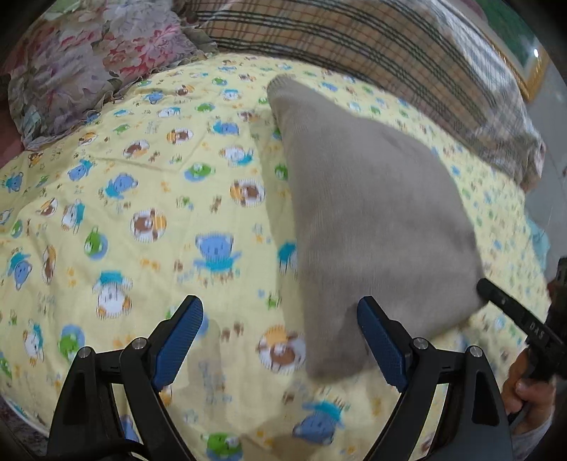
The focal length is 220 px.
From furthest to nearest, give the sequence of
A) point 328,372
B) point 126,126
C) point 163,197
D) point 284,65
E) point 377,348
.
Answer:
point 284,65 → point 126,126 → point 163,197 → point 328,372 → point 377,348

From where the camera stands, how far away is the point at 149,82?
10.24 inches

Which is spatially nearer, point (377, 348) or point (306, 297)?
point (377, 348)

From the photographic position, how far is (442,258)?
0.154 m

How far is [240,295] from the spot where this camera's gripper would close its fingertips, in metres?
0.031

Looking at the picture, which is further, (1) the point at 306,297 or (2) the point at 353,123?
(2) the point at 353,123

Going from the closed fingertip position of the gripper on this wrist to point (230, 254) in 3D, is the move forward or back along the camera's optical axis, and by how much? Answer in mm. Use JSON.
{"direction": "forward", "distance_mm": 30}

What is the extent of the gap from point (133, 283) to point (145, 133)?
192 mm

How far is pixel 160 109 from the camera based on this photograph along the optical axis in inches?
9.42

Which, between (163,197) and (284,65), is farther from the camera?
(284,65)

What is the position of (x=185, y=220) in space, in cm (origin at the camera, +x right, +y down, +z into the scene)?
(-7.6, -1.3, 16.6)

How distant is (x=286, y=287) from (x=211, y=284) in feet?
0.179

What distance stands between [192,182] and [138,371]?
0.557ft

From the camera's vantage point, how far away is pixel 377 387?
0.121 meters

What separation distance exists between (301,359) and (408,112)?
550 millimetres

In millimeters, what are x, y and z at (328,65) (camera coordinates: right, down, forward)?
(120, -413, 399)

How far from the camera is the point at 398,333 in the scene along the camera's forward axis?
7.6 cm

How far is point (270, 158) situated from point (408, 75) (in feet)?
1.579

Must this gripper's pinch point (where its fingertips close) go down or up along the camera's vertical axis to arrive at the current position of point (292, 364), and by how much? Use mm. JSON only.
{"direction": "down", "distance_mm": 49}

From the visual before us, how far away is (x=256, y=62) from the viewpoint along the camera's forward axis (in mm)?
359

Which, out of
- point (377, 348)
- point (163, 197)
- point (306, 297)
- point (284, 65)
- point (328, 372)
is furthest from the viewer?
point (284, 65)

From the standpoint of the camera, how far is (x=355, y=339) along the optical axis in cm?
11.2

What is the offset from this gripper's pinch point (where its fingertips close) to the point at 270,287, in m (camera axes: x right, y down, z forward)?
(-0.006, 0.002, 0.024)

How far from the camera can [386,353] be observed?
0.245 feet

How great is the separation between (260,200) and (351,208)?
8.8 cm

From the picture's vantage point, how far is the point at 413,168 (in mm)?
187

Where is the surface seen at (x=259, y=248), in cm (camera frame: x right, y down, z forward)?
(-1.5, 0.9, 17.0)
